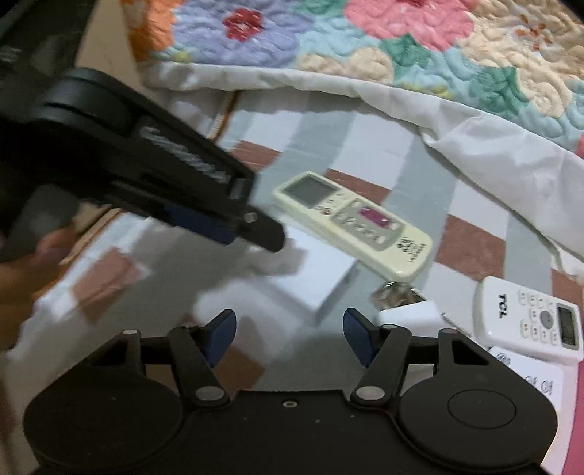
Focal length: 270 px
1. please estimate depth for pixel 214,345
Close to 10.0 cm.
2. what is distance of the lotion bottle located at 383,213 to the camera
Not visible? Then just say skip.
skip
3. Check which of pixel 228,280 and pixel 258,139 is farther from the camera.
Pixel 258,139 is more distant.
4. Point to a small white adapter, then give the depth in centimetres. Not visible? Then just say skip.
409,316, 14.6 cm
